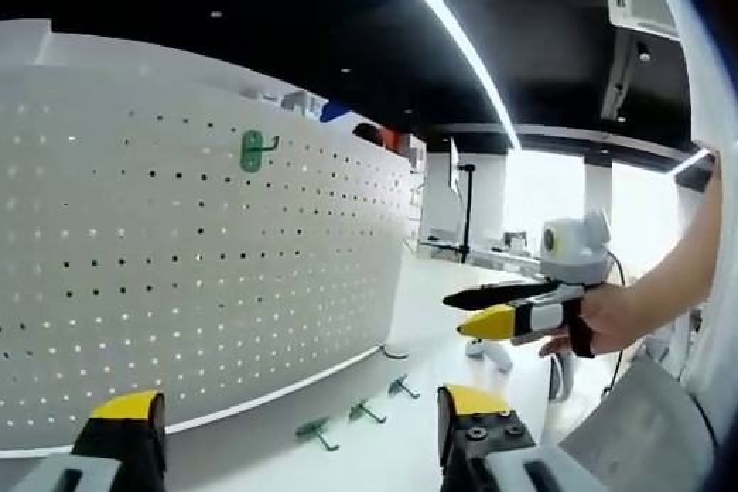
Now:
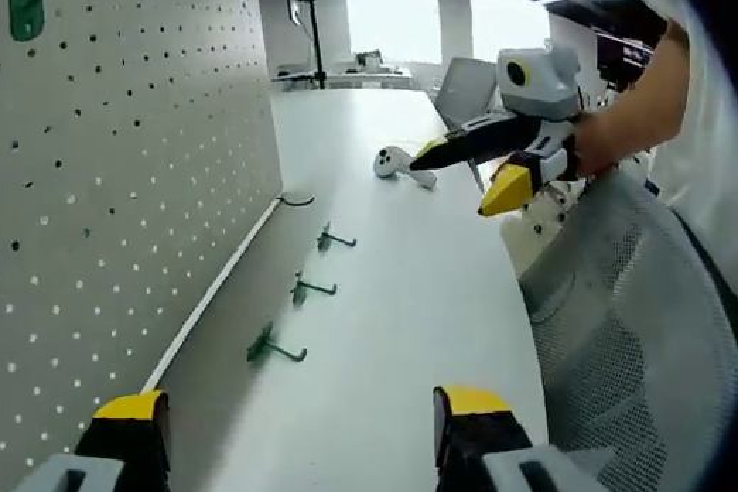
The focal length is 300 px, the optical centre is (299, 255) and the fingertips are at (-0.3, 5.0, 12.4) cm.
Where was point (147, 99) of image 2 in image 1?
[309, 239]
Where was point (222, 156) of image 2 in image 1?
[348, 297]
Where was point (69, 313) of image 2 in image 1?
[183, 342]
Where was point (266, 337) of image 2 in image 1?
[317, 427]
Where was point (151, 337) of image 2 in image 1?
[225, 391]
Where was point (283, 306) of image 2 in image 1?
[341, 415]
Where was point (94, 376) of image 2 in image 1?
[171, 387]
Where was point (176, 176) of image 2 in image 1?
[308, 297]
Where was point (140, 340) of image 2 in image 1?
[216, 388]
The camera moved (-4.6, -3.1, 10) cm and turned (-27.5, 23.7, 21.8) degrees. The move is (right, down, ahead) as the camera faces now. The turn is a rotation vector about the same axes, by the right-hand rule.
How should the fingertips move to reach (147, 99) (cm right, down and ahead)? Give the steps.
Same point in image 1: (309, 239)
Lens distortion: too large to triangulate
Depth ~ 19.6 cm
Right of the camera ~ -12.3 cm
Down from the camera ~ -12.6 cm
From the fingertips = (right, down, depth) - fingertips = (-12.3, -12.6, 19.6) - (-0.3, 5.0, 12.4) = (-12.0, -17.6, 7.2) cm
Would closing now pinch that exact spot? no
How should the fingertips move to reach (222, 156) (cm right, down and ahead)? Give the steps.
Same point in image 1: (348, 297)
Lens distortion: too large to triangulate
Depth ~ 31.8 cm
Right of the camera ~ -8.7 cm
Down from the camera ~ -11.2 cm
From the fingertips = (right, down, depth) - fingertips = (-8.7, -11.2, 31.8) - (-0.3, 5.0, 12.4) = (-8.4, -16.2, 19.4) cm
Would closing now pinch that exact spot? no
